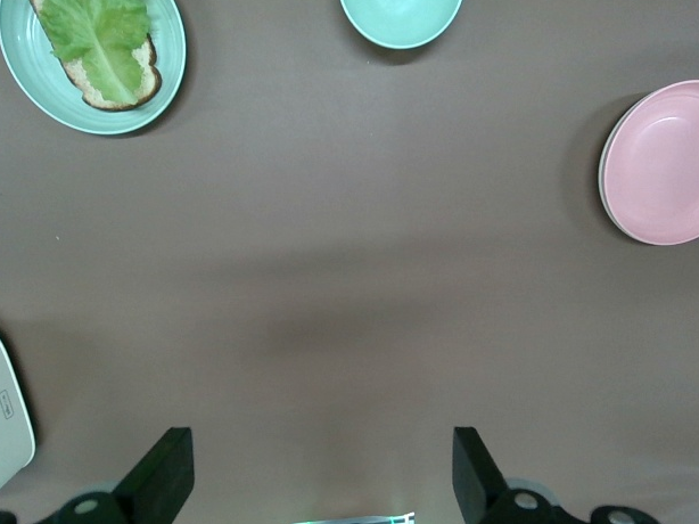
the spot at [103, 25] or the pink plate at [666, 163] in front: spot at [103, 25]
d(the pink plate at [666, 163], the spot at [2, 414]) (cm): 92.5
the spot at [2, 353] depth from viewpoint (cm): 58.2
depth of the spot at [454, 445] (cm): 14.3
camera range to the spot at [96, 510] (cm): 10.1
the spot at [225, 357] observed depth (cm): 60.4
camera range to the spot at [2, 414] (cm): 58.0
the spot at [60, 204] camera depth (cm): 55.0
